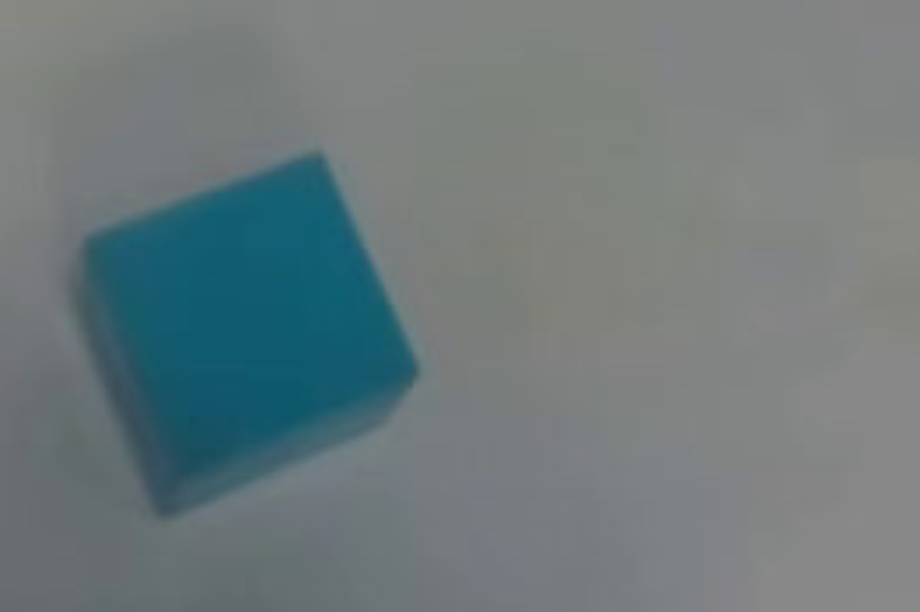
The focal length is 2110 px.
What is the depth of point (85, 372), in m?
0.350
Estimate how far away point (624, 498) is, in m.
0.359
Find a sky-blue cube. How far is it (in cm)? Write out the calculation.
Location: (246, 330)
Opposite edges: (114, 382), (377, 277)
Span in the image = sqrt((377 - 114)^2 + (382 - 277)^2) = 283 px
Physical span: about 4.2 cm
Distance = focal length * physical span / span in the image = 2110 * 4.2 / 283 = 31.3 cm
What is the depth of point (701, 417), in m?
0.367
